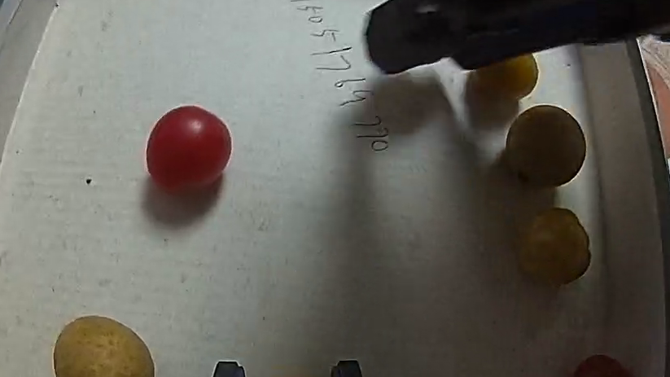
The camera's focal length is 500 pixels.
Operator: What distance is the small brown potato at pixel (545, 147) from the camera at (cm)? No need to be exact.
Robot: 13 cm
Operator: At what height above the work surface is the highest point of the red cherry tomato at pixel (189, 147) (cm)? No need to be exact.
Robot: 2 cm
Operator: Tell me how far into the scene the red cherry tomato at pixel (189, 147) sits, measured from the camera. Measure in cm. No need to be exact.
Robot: 12 cm
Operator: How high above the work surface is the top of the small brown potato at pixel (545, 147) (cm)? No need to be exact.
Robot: 2 cm
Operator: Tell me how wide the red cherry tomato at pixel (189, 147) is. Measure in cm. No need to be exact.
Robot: 2 cm
